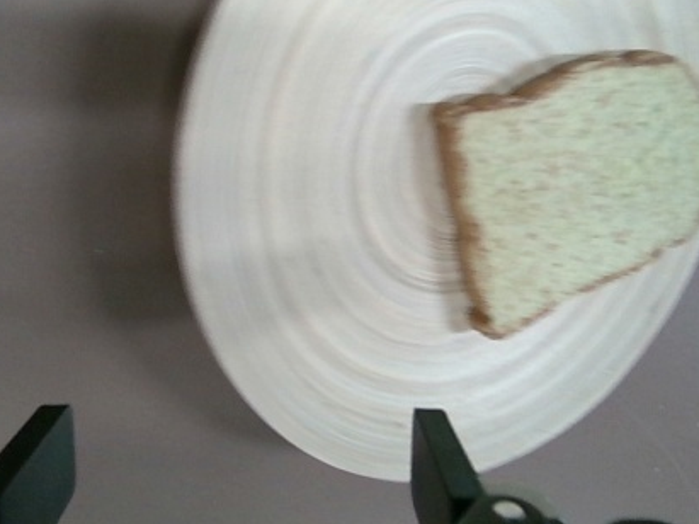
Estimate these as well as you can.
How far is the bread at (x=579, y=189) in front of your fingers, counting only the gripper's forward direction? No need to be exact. Approximately 6 inches.
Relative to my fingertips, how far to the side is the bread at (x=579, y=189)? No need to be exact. Right: 6 inches.
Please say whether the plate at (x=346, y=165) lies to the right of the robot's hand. Yes.
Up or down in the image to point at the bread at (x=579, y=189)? Up.
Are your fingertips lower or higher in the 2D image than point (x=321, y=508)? Higher.
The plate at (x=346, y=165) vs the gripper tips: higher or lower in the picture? Higher.
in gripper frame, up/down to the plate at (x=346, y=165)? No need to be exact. Up: 3 inches.
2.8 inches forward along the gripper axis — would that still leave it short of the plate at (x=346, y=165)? Yes.
